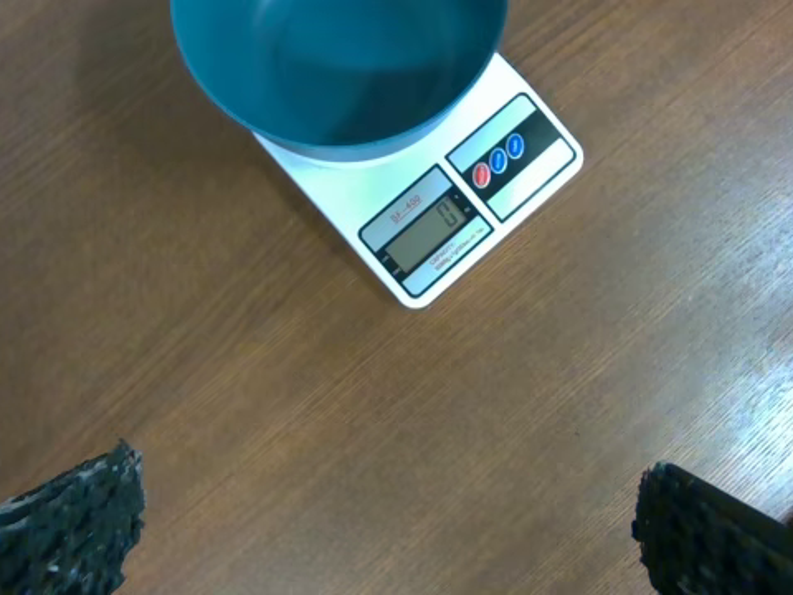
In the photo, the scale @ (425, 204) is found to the right of the gripper.
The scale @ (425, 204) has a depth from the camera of three hundred thirty-five millimetres.
